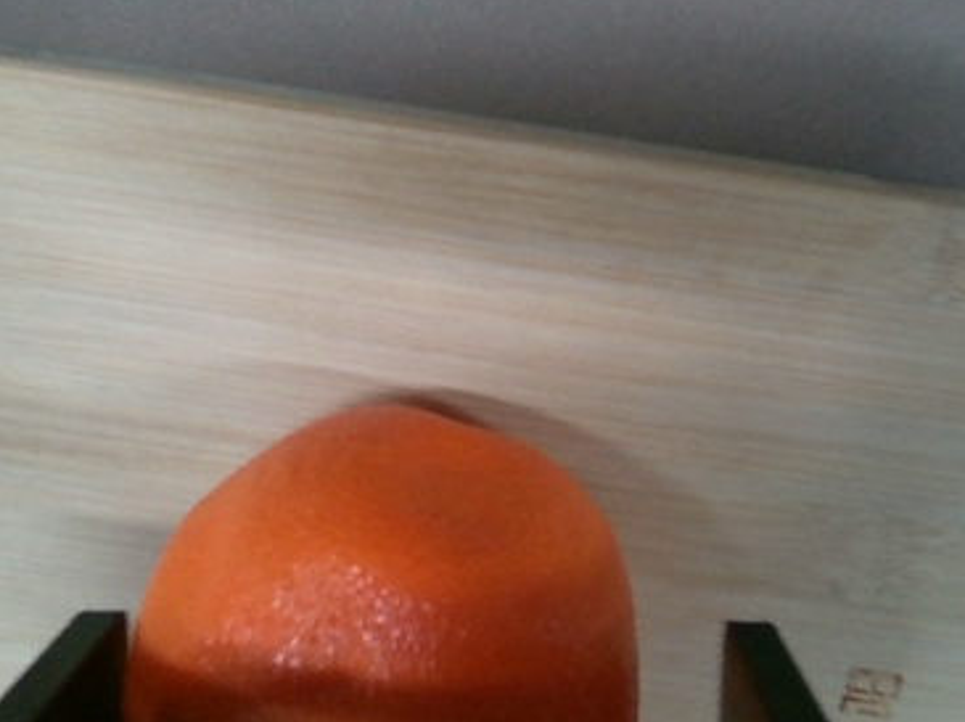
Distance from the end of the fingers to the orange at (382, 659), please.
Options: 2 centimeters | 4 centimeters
4 centimeters
